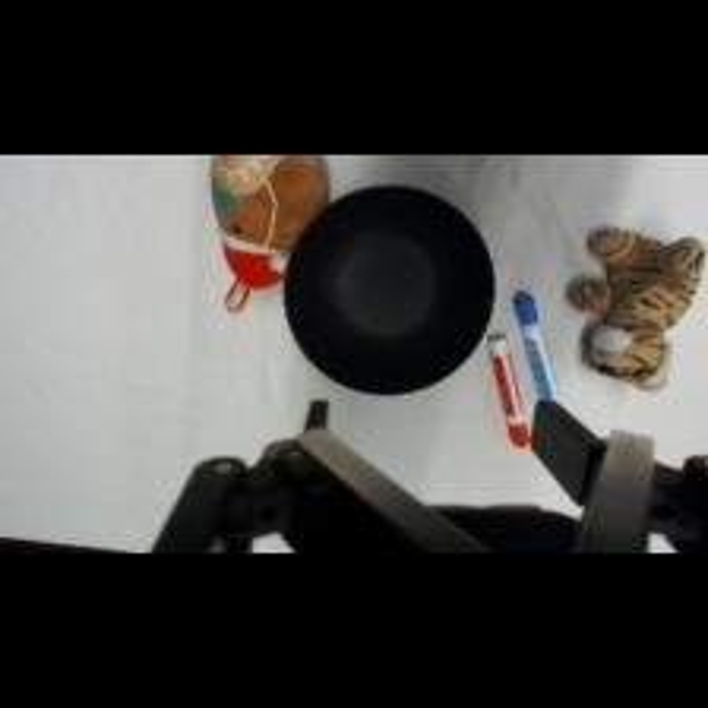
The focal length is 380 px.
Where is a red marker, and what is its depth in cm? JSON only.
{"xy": [507, 390], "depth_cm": 38.6}
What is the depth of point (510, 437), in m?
0.41
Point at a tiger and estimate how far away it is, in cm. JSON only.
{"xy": [640, 305], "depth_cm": 31.0}
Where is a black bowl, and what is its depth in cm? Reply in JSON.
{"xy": [390, 289], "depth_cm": 37.6}
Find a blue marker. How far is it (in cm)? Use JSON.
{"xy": [535, 342], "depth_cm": 37.2}
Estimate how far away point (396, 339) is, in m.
0.39
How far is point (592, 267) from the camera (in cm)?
36.6
